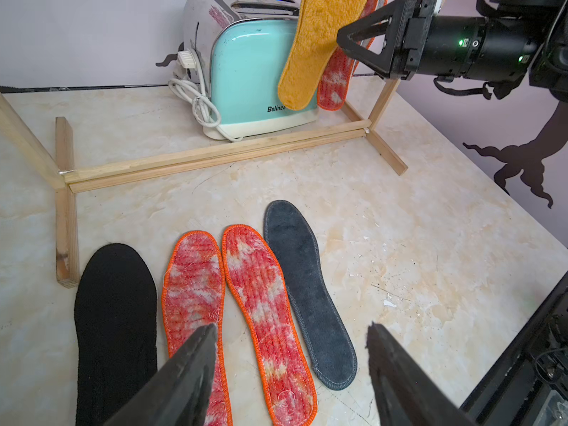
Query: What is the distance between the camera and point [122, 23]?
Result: 44.4 centimetres
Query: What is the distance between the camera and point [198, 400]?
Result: 8.4 centimetres
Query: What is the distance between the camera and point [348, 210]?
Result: 44.5 centimetres
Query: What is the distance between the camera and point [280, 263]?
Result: 34.9 centimetres
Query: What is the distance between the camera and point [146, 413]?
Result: 6.2 centimetres
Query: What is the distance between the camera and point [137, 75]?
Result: 51.5 centimetres
